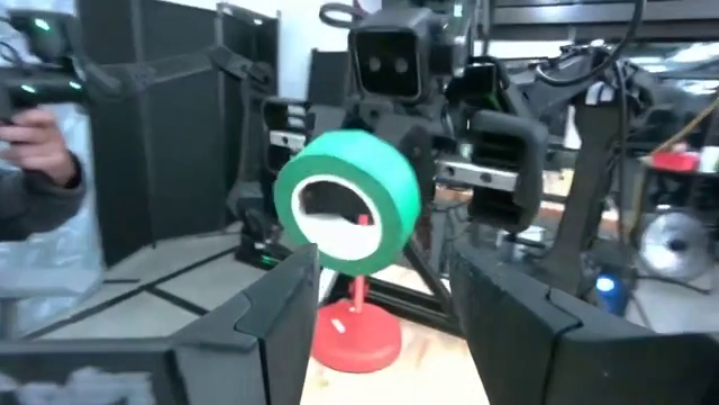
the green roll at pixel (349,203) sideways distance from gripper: 1.5 cm left.
